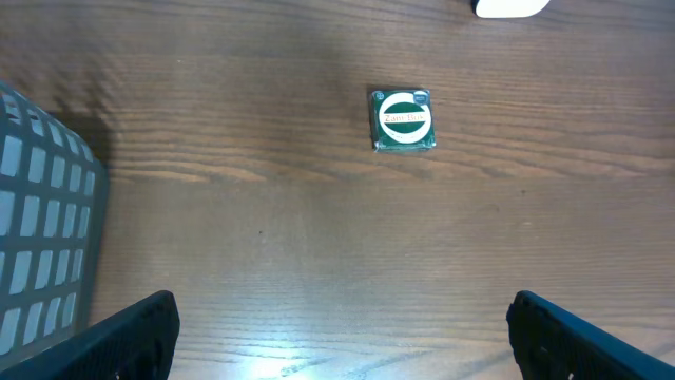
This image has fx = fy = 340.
(1) Is the gap between the fingertips and the green packet smaller than 40 centimetres?
Solution: Yes
